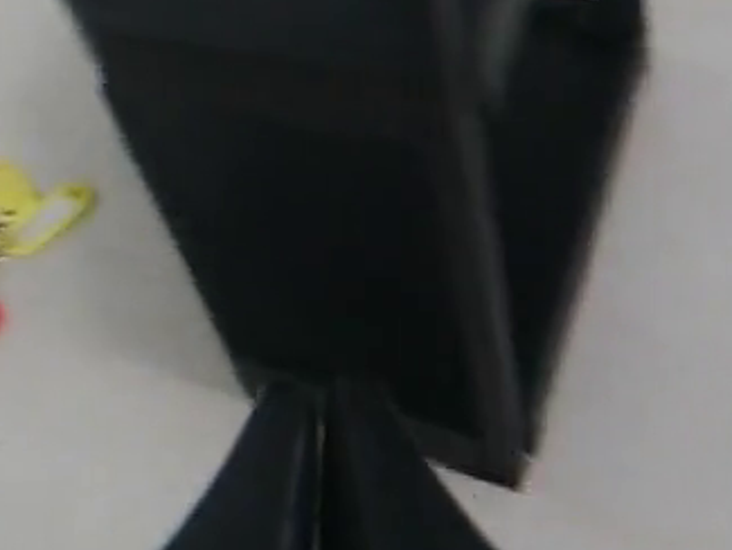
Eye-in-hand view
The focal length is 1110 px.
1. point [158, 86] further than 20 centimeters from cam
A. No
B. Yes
B. Yes
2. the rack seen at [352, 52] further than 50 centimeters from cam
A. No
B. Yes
A. No
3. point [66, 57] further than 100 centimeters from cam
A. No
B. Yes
A. No
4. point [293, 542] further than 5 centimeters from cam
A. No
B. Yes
B. Yes
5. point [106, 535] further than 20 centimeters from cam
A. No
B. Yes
B. Yes
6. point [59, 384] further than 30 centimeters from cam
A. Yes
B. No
A. Yes
